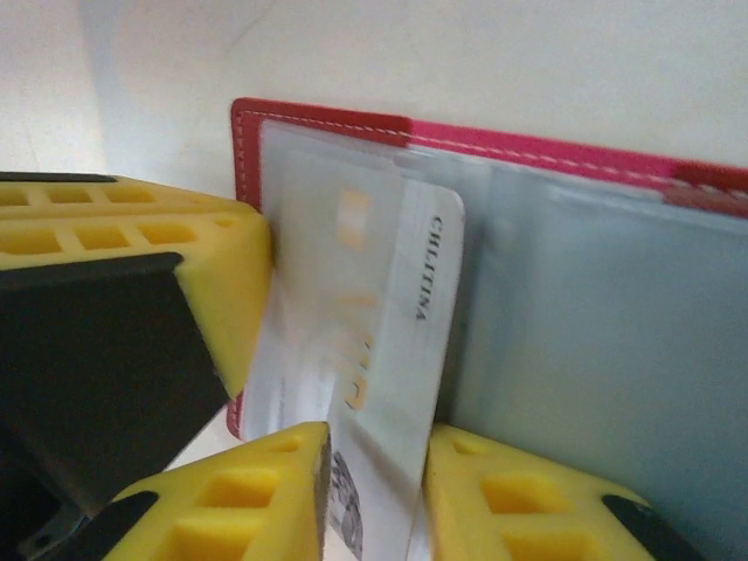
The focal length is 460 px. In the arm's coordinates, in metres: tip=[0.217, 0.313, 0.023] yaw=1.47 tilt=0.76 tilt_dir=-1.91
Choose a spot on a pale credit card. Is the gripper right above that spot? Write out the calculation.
Pale credit card: at (403, 316)
Spot straight below the gripper: (378, 444)
Offset right in the image ≈ 0.004 m
Offset up in the image ≈ 0.030 m
Image right, in the arm's axes = (cos(yaw), sin(yaw)) = (cos(1.47), sin(1.47)) = (0.101, 0.995)
Image up, in the arm's axes = (-sin(yaw), cos(yaw)) = (-0.995, 0.101)
Move = offset right × image right + offset up × image up = 0.004 × (0.101, 0.995) + 0.030 × (-0.995, 0.101) = (-0.029, 0.007) m
Target = tip + move = (0.217, 0.313) + (-0.029, 0.007) = (0.188, 0.320) m
Length of the move = √((-0.029)² + 0.007²) = 0.030 m
Lined up (within 0.02 m)? 0.030 ≥ 0.02, so no
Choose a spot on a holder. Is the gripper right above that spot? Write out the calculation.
Holder: at (316, 117)
Spot straight below the gripper: (378, 444)
Offset right in the image ≈ -0.030 m
Offset up in the image ≈ 0.064 m
Image right, in the arm's axes = (cos(yaw), sin(yaw)) = (cos(1.47), sin(1.47)) = (0.101, 0.995)
Image up, in the arm's axes = (-sin(yaw), cos(yaw)) = (-0.995, 0.101)
Move = offset right × image right + offset up × image up = -0.030 × (0.101, 0.995) + 0.064 × (-0.995, 0.101) = (-0.067, -0.023) m
Target = tip + move = (0.217, 0.313) + (-0.067, -0.023) = (0.150, 0.290) m
Length of the move = √((-0.067)² + (-0.023)²) = 0.071 m
Lined up (within 0.02 m)? 0.071 ≥ 0.02, so no
